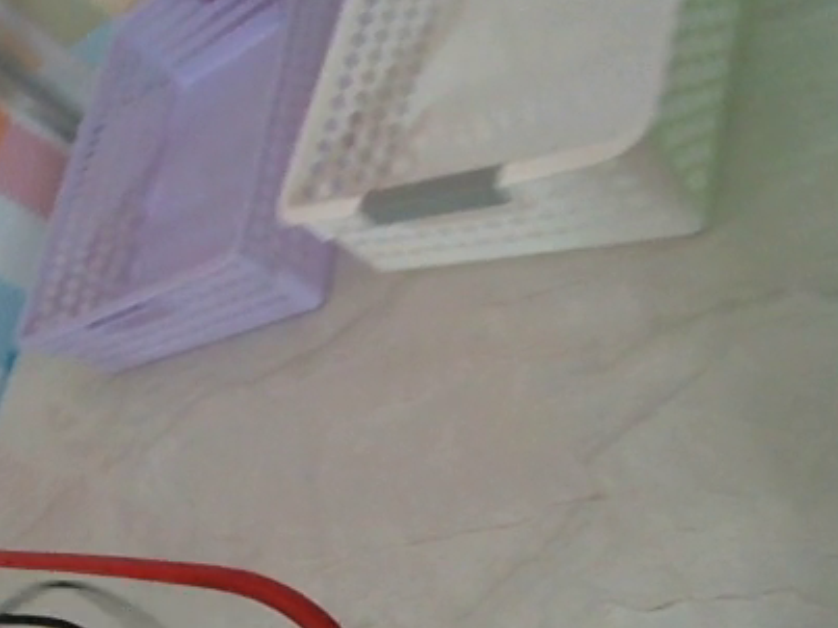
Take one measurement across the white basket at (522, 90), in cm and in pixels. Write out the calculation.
Physical size: about 21.4 cm
Edges: (317, 90), (724, 90)
Apparent size = 724 - 317 = 407 px
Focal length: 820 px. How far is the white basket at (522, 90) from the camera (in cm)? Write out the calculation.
Depth = focal length * physical size / apparent size = 820 * 21.4 / 407 = 43.1 cm
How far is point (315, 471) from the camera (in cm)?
46.9
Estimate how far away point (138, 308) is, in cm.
52.9
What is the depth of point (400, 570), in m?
0.40
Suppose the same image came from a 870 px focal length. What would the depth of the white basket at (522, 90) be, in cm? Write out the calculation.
Depth = focal length * physical size / apparent size = 870 * 21.4 / 407 = 45.7 cm
